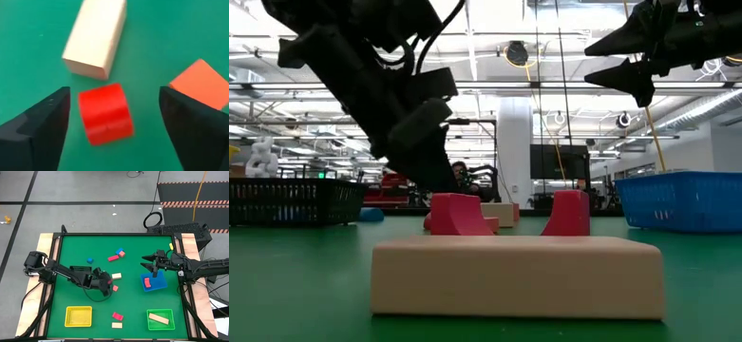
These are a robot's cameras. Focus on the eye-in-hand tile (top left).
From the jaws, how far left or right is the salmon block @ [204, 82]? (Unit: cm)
6.2 cm to the right
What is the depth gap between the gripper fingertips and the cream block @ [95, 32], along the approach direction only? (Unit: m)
0.038 m
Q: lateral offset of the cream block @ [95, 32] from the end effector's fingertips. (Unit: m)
0.011 m to the left
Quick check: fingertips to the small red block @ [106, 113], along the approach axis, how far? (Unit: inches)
0.3 in
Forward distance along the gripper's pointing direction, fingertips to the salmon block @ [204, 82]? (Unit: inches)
0.9 in
